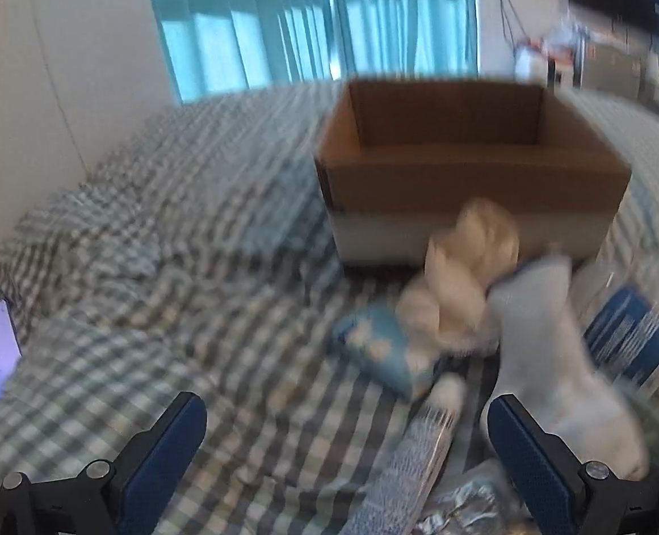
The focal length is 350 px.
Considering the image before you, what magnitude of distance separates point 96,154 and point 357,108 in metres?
0.55

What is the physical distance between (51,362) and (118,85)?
26.13 inches

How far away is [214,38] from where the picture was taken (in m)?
0.94

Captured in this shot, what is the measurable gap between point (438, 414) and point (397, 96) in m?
0.30

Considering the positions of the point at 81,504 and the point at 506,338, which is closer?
the point at 81,504

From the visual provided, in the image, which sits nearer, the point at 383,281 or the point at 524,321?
the point at 524,321

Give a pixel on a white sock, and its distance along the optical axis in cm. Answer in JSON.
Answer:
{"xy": [558, 358], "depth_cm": 13.2}

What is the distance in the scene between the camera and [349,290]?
26.6 cm

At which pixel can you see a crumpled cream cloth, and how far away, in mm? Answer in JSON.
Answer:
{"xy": [467, 273], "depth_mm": 194}

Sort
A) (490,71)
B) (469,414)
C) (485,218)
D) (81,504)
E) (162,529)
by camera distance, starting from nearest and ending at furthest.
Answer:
(81,504) < (162,529) < (469,414) < (485,218) < (490,71)

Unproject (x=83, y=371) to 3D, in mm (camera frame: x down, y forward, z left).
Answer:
(60, 171, 154)

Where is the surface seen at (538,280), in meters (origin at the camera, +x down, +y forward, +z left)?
(0.005, 0.155, -0.106)

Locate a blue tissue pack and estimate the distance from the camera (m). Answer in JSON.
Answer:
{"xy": [376, 346], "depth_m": 0.191}

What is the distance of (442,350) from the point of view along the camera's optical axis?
17.5 cm

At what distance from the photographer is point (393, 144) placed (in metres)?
0.37

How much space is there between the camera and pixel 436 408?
160 millimetres

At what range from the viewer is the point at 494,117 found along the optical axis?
0.32 metres

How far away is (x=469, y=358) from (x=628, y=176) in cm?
17.0

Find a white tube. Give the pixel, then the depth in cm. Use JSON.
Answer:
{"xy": [404, 494], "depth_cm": 13.1}

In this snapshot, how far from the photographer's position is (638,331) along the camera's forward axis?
13.3 cm

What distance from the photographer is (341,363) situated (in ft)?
0.71
